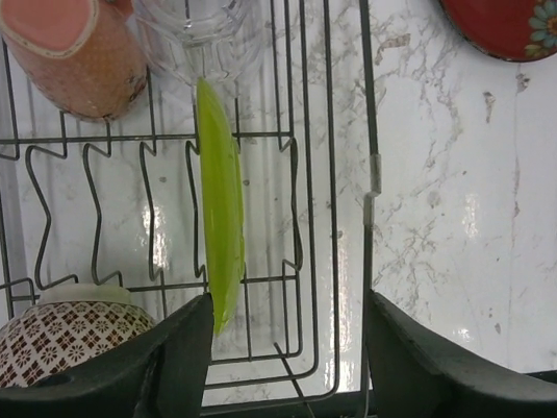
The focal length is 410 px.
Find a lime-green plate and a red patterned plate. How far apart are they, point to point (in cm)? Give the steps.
Lime-green plate: pixel (218, 148), depth: about 18.8 cm
Red patterned plate: pixel (513, 30), depth: about 34.5 cm
Difference across the image: about 26.4 cm
Depth difference = 34.5 - 18.8 = 15.7 cm
Total distance = sqrt(difference across the image^2 + depth difference^2) = sqrt(26.4^2 + 15.7^2) = 30.7 cm
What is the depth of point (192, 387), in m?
0.12
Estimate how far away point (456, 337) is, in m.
0.37
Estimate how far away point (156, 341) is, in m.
0.10
